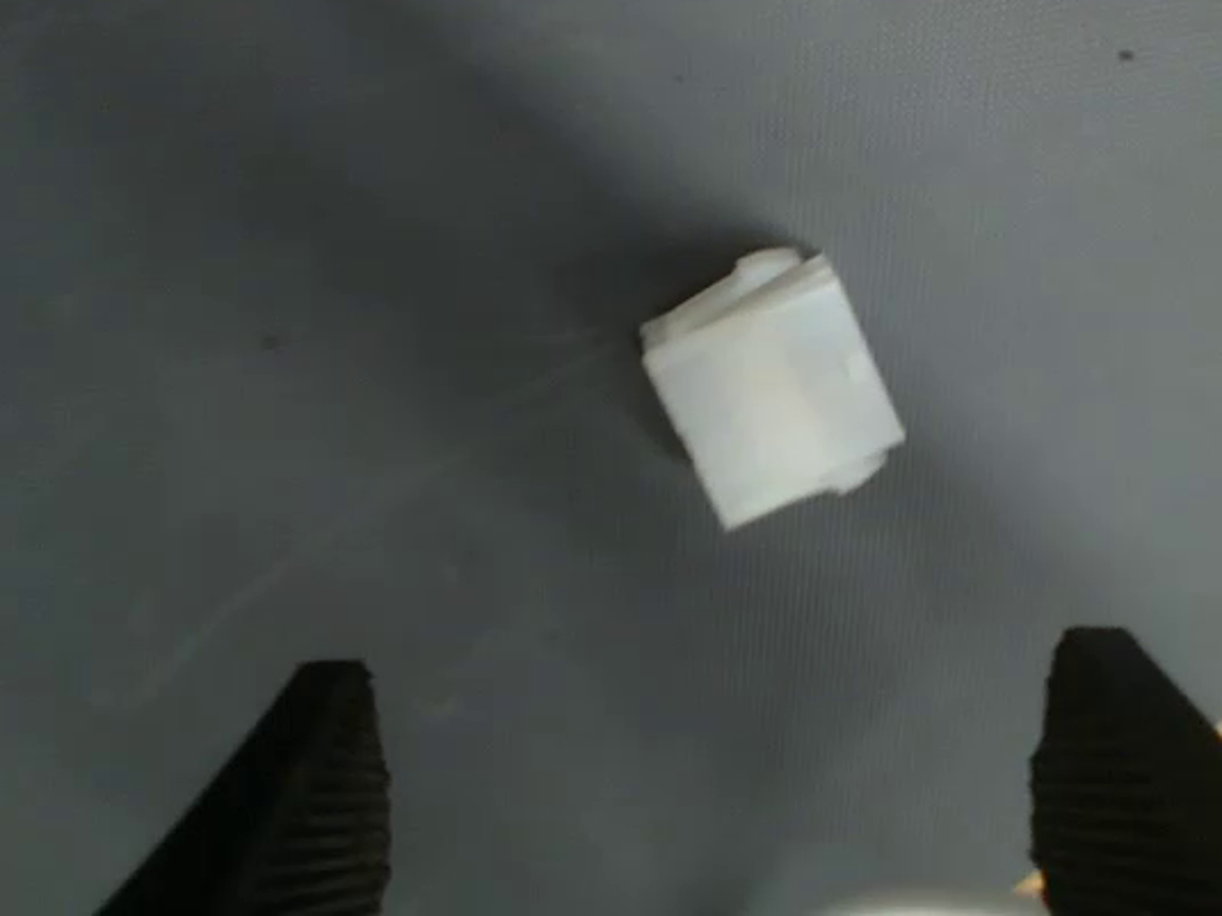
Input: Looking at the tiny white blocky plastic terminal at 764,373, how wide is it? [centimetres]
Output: 2.3
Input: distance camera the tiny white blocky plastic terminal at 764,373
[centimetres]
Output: 14.9
